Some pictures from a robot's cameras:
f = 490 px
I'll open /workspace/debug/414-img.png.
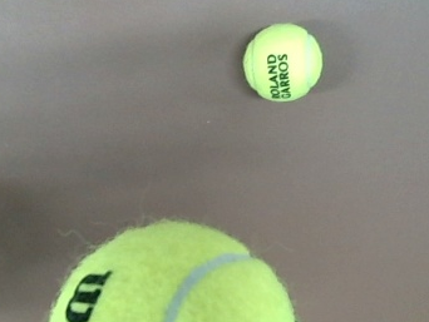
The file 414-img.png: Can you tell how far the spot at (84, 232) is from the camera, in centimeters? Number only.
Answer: 56.1
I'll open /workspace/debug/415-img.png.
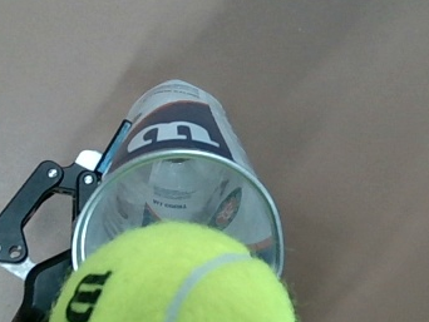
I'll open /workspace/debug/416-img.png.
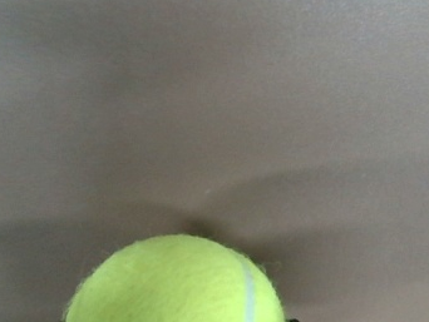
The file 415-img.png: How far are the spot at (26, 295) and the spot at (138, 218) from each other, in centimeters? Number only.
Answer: 10.6
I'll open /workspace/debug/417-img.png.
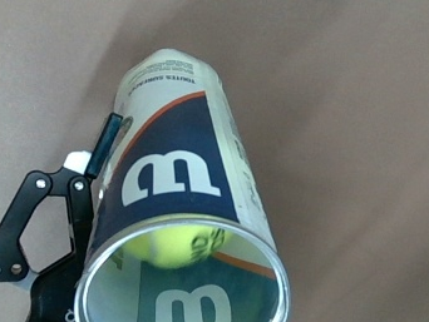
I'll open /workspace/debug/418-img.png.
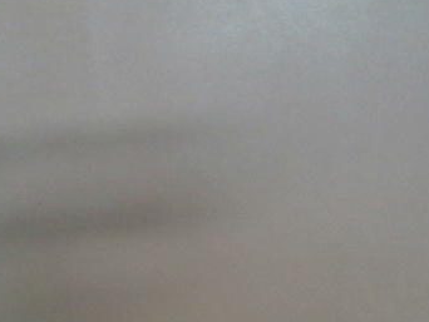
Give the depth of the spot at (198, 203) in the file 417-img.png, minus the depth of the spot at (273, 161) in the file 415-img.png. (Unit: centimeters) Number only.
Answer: -22.7
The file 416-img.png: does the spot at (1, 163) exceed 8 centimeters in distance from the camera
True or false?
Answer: true
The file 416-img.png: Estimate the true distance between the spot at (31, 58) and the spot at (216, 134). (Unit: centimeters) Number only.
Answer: 6.4
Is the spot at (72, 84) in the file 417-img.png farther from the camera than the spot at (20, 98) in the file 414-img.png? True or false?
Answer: false
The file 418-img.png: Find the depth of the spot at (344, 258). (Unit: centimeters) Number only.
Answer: 64.6
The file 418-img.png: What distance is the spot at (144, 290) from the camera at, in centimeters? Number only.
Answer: 64.9
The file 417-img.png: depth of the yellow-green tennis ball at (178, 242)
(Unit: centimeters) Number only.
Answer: 20.8
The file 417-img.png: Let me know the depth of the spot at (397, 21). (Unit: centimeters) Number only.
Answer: 33.9
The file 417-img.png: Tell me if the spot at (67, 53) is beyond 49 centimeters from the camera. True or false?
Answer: false
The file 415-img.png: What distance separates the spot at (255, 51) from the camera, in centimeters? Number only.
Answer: 35.8
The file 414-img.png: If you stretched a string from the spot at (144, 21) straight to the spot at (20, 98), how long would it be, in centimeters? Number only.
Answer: 16.2
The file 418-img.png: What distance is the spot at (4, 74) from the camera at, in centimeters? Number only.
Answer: 58.7
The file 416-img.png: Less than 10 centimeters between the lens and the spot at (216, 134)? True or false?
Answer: false
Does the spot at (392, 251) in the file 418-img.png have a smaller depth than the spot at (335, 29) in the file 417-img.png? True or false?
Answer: false
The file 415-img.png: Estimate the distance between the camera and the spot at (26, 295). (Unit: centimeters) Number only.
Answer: 23.8
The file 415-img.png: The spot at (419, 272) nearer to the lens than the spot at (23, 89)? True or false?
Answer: false
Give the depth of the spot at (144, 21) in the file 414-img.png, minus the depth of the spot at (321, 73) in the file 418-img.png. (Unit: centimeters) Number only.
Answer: -12.6
